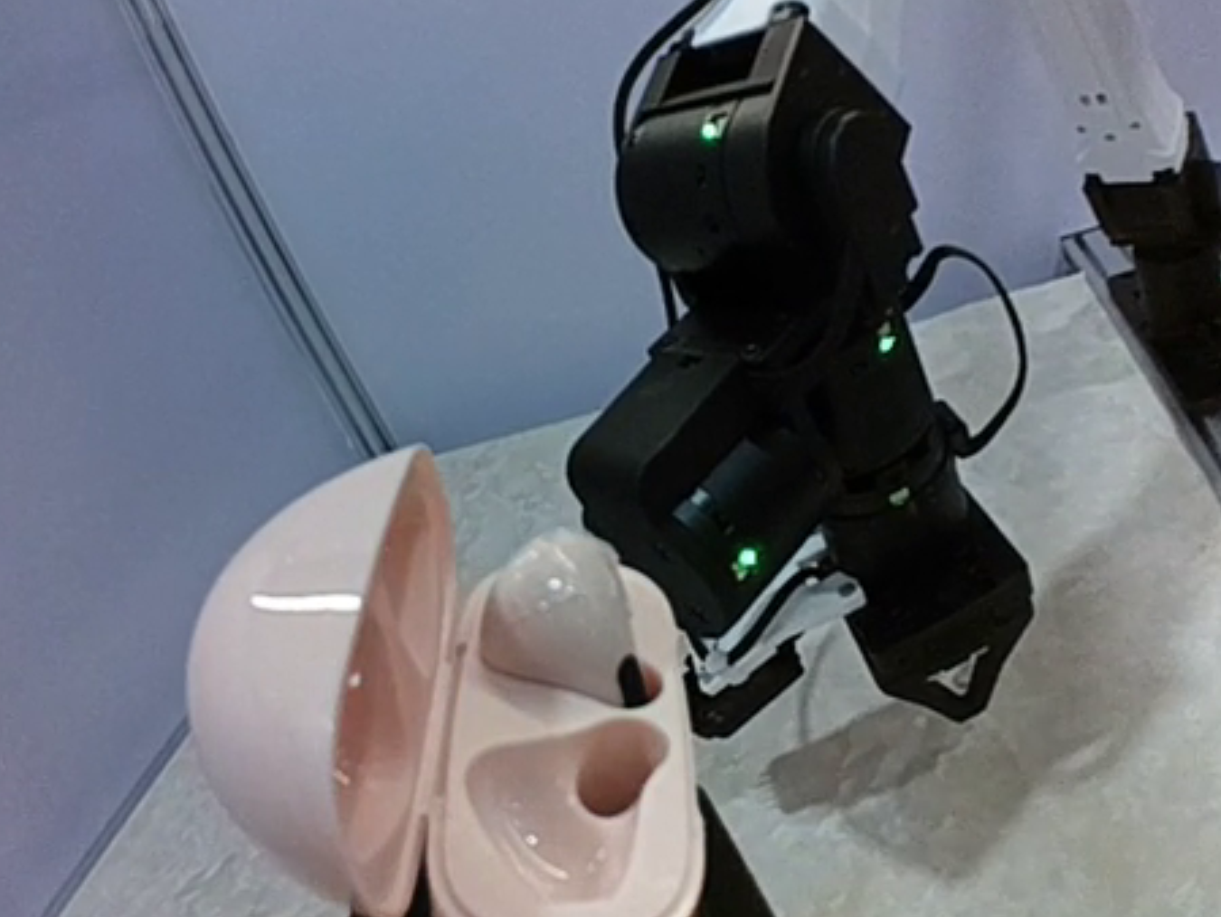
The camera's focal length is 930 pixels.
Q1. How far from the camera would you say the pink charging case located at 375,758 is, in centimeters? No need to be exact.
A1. That's 7 centimeters.

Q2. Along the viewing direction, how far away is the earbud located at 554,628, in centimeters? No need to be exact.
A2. Approximately 8 centimeters.

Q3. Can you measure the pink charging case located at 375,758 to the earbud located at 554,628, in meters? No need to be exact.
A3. The distance is about 0.02 meters.

